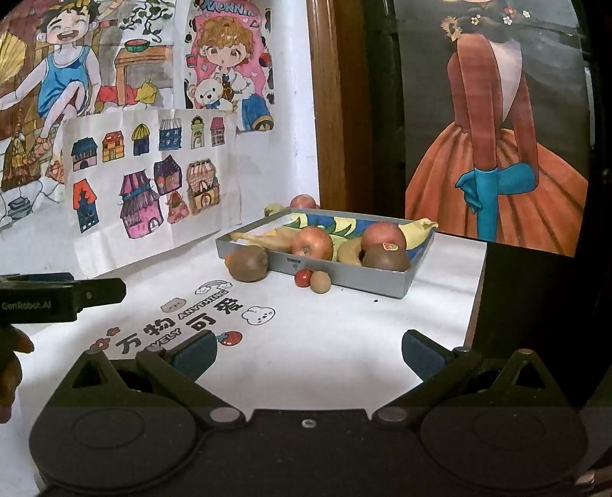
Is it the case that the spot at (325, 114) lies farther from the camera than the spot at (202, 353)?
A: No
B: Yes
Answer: B
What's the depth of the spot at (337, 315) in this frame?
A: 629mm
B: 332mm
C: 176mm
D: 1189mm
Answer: B
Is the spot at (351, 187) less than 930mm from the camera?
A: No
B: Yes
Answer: B
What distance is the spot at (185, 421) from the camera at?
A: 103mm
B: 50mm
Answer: B
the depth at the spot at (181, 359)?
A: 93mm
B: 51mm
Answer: A
